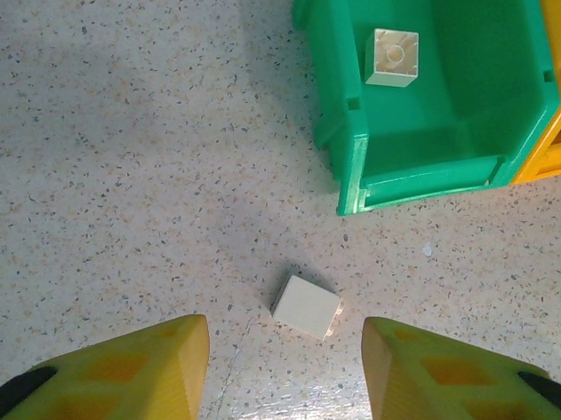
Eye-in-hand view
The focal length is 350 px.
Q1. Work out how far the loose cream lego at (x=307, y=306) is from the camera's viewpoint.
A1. The loose cream lego at (x=307, y=306) sits about 23 cm away.

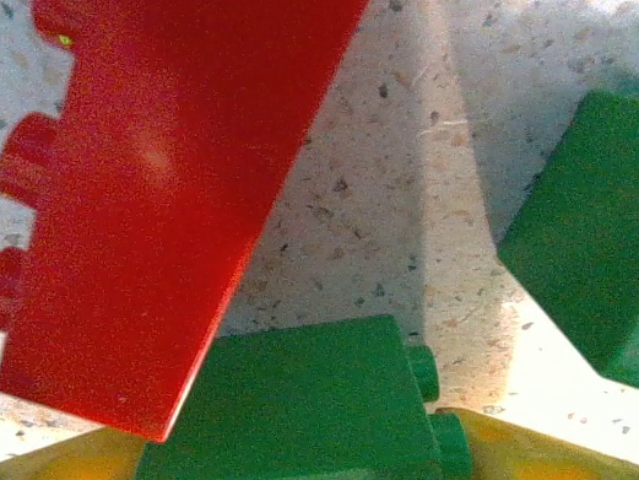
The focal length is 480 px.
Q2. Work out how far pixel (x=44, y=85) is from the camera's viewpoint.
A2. Pixel (x=44, y=85) sits about 7 cm away.

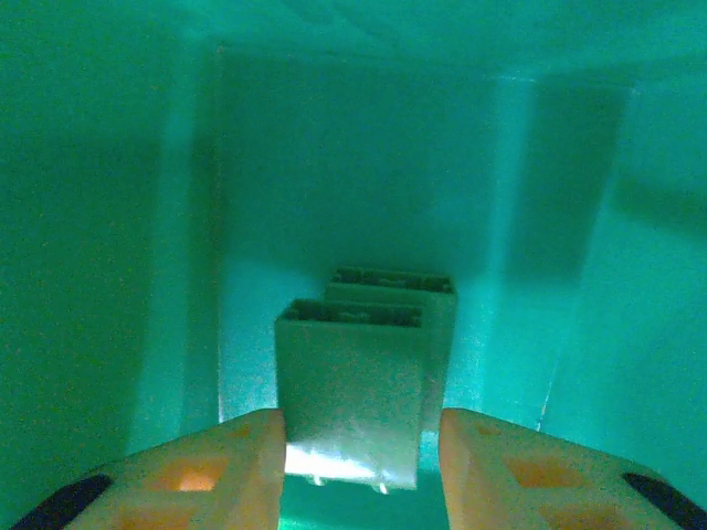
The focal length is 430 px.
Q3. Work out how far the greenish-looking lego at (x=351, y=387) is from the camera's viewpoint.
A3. The greenish-looking lego at (x=351, y=387) sits about 9 cm away.

